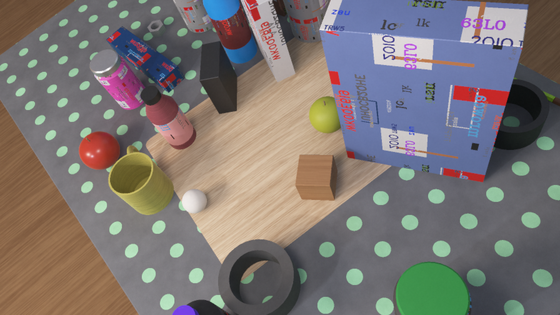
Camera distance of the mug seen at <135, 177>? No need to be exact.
approx. 0.82 m
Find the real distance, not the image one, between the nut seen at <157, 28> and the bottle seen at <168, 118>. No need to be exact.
approx. 0.32 m
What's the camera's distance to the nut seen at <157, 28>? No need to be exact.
approx. 1.01 m
